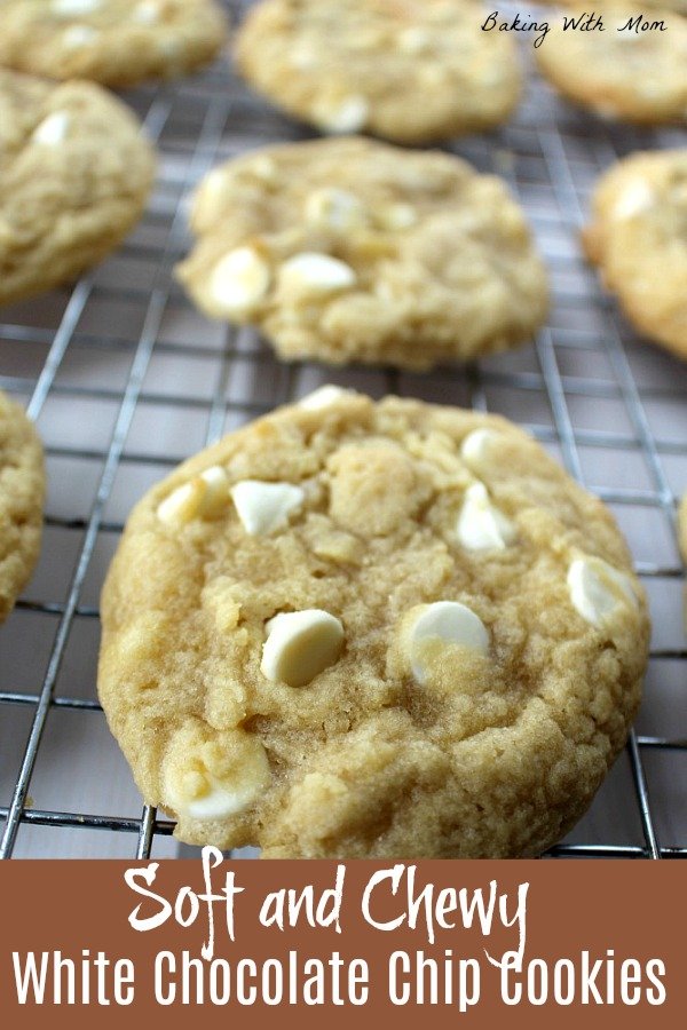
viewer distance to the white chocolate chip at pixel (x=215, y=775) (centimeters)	16
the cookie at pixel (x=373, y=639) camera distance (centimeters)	17
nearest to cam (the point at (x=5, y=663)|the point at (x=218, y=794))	point at (x=218, y=794)
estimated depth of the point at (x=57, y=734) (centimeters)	18
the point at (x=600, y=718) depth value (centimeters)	17
